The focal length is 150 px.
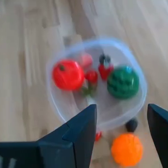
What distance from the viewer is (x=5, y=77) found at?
35.3cm

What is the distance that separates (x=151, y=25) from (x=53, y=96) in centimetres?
30.9

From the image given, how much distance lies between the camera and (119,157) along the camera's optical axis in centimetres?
23.6

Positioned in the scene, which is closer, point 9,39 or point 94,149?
point 94,149

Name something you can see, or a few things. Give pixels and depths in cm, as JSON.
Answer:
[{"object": "tupperware", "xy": [137, 109], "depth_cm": 28.9}, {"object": "orange ball", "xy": [127, 149], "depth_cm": 23.4}]

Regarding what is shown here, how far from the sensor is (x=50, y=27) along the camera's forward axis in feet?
1.327

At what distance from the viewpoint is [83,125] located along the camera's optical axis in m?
0.073

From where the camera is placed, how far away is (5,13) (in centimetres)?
43.6

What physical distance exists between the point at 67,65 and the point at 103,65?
71mm

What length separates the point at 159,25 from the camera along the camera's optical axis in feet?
1.239

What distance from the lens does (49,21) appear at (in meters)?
0.414

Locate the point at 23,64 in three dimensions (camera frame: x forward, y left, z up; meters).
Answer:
(0.364, 0.133, 0.044)

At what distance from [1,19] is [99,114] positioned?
0.354m

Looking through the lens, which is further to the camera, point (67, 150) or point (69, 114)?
point (69, 114)

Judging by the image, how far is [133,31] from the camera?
37.8 centimetres

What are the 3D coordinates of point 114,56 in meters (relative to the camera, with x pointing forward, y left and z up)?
(0.336, -0.069, 0.063)

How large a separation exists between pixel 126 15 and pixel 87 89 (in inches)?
9.61

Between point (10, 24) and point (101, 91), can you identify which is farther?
point (10, 24)
